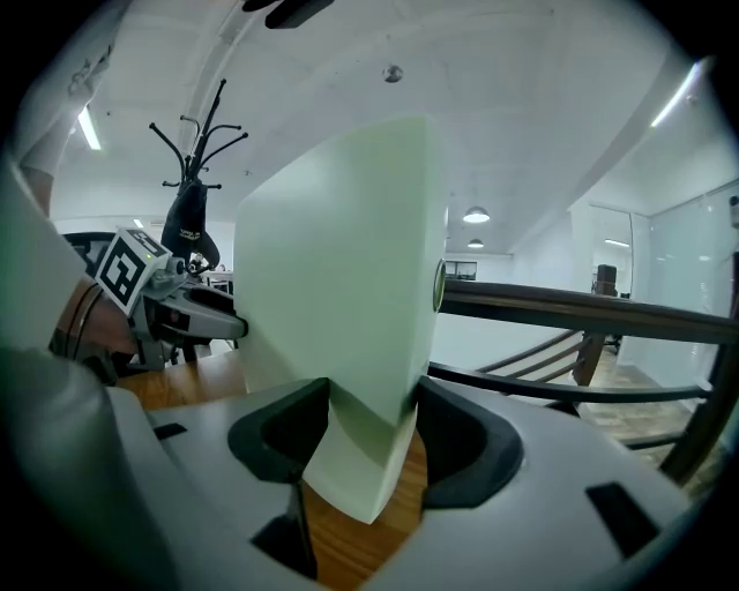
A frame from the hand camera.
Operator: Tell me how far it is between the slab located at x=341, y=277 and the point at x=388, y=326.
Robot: 1.4 inches
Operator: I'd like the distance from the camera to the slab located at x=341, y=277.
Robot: 3.6 inches
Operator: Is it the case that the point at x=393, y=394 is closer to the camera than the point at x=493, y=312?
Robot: Yes
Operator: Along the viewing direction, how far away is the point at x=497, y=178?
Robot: 115.8 inches
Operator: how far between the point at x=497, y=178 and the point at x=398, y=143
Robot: 187.2 inches
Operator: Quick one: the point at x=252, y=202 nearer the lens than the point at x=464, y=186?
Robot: Yes
